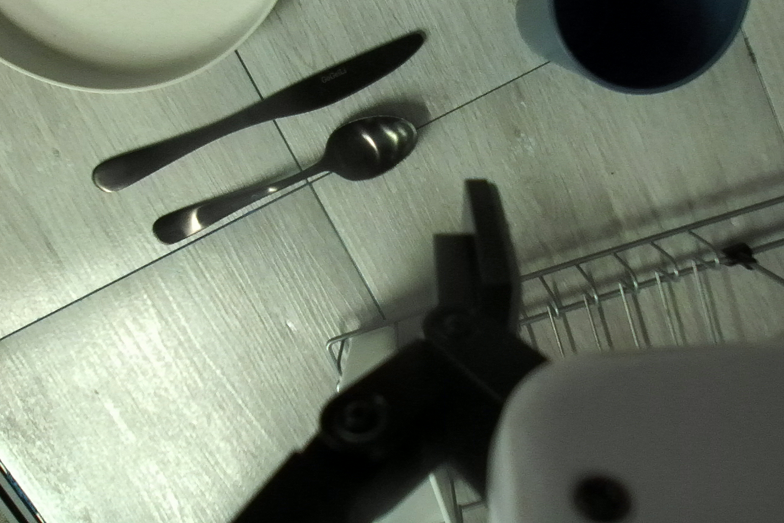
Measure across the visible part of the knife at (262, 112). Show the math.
True size ≈ 23.7 cm
Endpoints: (95, 183), (418, 48)
Size in the image = √((418 - 95)² + (183 - 48)²) = 350 px
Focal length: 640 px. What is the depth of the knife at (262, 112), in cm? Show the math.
Depth = focal length × true size / size in the image = 640 × 23.7 / 350 = 43.3 cm
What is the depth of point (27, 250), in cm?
44.4
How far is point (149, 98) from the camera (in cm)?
42.5
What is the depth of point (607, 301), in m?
0.46
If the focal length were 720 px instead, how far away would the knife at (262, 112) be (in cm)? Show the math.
Depth = focal length × true size / size in the image = 720 × 23.7 / 350 = 48.8 cm
